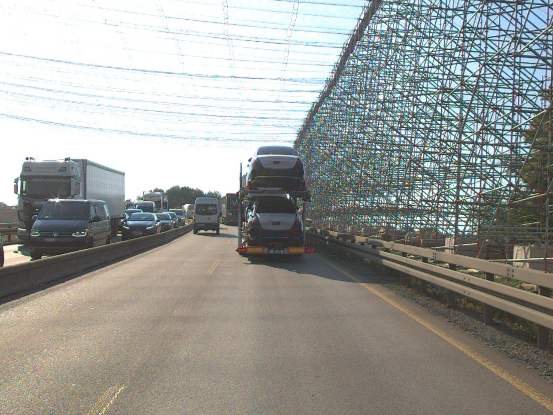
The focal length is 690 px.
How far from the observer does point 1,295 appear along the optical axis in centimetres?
1226

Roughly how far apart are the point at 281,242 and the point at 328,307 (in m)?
12.4

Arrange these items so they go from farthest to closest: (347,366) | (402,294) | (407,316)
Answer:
(402,294), (407,316), (347,366)

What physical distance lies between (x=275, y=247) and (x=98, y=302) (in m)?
14.4

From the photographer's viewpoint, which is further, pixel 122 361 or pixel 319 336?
pixel 319 336

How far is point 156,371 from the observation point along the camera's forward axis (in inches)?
267

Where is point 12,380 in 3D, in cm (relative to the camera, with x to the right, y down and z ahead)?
(-240, 150, 635)

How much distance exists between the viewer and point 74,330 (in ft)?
30.1

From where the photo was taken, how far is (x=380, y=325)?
31.8 feet

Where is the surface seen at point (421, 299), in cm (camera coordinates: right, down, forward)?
(270, 163, 1284)

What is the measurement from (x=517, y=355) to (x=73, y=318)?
20.0ft

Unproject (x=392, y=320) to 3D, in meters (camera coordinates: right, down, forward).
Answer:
(1.71, 1.59, 10.19)

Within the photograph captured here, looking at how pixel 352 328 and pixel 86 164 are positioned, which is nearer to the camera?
pixel 352 328

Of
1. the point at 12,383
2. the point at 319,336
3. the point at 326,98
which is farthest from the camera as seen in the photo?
the point at 326,98

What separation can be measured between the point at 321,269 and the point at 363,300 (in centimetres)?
748

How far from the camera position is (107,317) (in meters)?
10.1

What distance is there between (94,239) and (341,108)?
4051cm

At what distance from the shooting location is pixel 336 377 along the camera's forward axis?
655 cm

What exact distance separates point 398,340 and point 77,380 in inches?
159

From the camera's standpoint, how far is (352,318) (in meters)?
10.4

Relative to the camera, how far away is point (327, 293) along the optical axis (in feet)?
45.1

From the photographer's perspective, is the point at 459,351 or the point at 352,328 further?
the point at 352,328

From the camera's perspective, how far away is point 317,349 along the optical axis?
808cm
